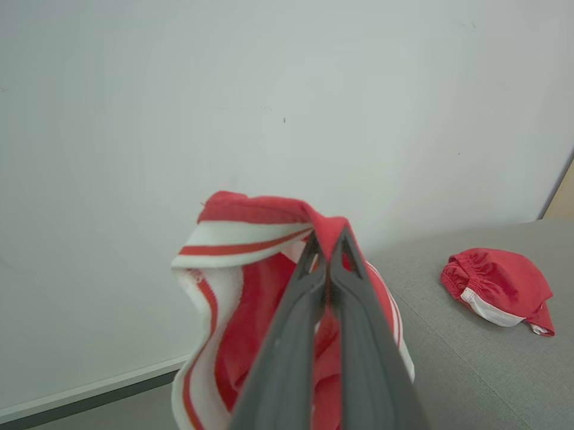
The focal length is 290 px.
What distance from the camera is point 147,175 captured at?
1.600 ft

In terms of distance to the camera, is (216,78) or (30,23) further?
(216,78)

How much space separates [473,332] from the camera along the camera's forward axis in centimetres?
45.6

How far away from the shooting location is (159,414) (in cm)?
60.8

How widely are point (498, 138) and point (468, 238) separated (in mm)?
373

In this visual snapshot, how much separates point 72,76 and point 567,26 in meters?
1.288

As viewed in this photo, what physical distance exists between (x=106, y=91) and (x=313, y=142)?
345mm

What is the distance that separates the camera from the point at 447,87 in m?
0.680

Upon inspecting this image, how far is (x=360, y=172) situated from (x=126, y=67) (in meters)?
0.483

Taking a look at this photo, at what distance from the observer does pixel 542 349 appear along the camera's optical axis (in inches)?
16.18

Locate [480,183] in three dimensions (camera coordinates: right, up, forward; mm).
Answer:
(672, 112, 923)

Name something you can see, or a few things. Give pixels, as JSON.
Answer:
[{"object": "red-and-white striped jersey", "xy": [244, 235]}]

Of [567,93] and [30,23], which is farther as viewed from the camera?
[567,93]

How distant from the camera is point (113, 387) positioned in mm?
617

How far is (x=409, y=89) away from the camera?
0.635 m

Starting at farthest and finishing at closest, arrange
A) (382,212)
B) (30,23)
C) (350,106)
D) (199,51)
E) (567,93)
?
(567,93)
(382,212)
(350,106)
(199,51)
(30,23)

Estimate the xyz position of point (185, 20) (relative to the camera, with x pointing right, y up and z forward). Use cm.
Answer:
(-14.1, 27.2, 42.4)

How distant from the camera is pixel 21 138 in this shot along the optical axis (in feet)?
1.324
